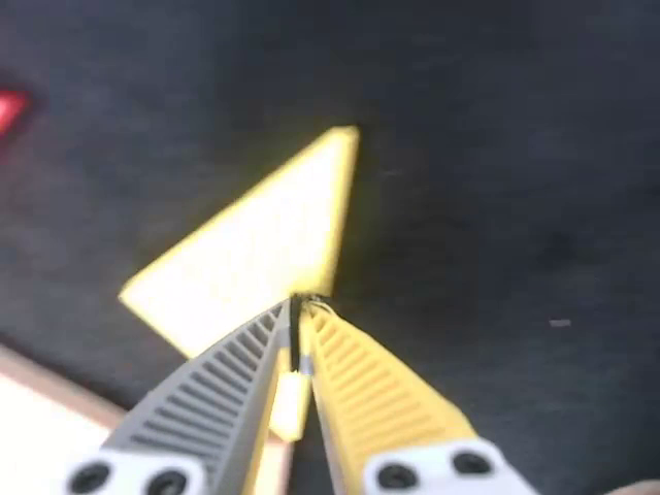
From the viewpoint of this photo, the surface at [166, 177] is 4.4 in away.
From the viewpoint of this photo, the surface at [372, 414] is 3.5 in away.
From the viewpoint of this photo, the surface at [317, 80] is 3.9 in away.
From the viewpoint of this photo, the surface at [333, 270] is 4.9 in away.
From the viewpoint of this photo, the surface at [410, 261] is 4.8 in away.
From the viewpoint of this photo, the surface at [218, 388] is 3.7 in away.
